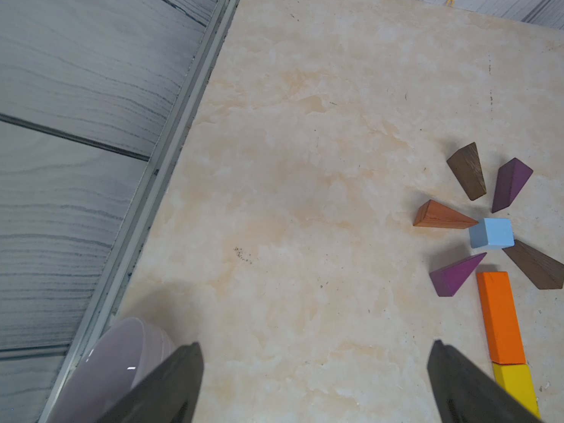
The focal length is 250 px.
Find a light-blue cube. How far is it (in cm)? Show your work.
Position in the image: (492, 232)
Edges: (488, 218), (493, 249)
Apparent span = √((493 − 488)² + (249 − 218)²) = 31 px
True span ≈ 3.3 cm
Distance from the camera = focal length × true span ÷ apparent span = 250 × 3.3 ÷ 31 = 26.6 cm
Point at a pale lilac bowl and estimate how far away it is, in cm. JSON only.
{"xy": [117, 362], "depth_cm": 25.0}
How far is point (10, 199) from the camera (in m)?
0.228
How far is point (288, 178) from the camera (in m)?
0.324
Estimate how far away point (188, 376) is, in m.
0.085
